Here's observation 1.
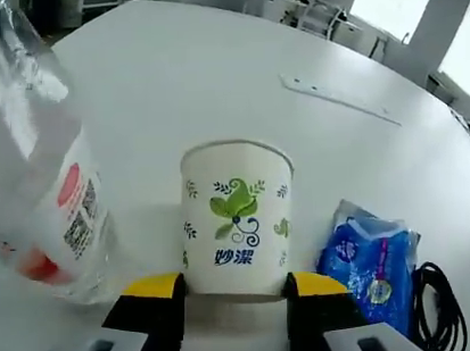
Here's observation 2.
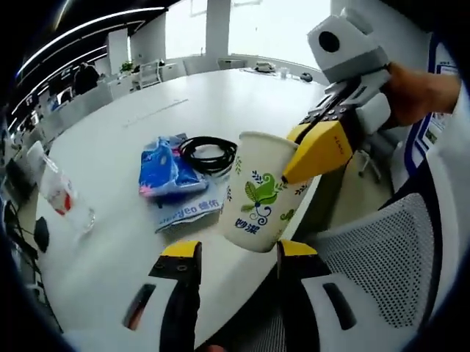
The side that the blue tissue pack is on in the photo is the left.
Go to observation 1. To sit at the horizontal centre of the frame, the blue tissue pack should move left.
